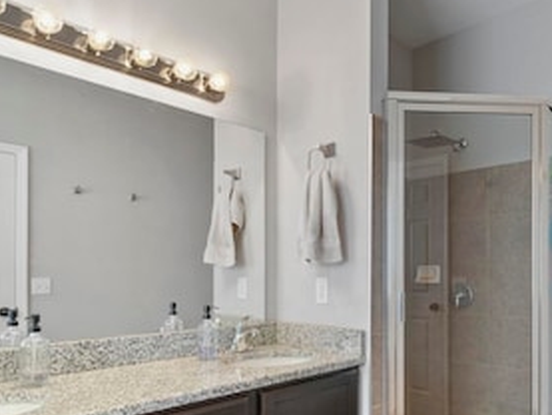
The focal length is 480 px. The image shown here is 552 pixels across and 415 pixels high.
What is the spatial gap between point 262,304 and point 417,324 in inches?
30.1

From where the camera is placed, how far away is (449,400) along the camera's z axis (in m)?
2.38

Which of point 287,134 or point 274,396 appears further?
point 287,134

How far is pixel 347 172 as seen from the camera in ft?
7.21

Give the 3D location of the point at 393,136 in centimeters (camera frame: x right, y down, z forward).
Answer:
(54, -30, 217)

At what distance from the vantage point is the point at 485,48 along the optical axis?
3067mm

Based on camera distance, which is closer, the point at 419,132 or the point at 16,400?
the point at 16,400

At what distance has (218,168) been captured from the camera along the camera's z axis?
237cm

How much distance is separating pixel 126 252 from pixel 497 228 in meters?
1.75

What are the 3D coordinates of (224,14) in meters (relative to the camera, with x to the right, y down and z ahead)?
(-0.20, -0.86, 2.50)

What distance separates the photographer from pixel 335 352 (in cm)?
209

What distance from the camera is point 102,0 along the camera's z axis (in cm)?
215

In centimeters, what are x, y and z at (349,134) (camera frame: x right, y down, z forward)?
(35, -31, 222)

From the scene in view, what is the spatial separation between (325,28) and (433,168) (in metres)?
0.82

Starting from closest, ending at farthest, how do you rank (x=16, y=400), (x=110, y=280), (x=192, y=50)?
(x=16, y=400), (x=110, y=280), (x=192, y=50)

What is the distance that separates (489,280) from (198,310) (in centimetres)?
146

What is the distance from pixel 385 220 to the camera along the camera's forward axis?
213 cm

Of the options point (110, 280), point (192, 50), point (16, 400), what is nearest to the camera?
point (16, 400)

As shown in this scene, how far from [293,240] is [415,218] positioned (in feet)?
1.98

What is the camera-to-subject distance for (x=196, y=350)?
2128mm

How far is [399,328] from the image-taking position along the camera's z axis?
6.73ft

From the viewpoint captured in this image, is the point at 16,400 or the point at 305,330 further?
the point at 305,330

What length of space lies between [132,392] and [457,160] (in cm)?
180
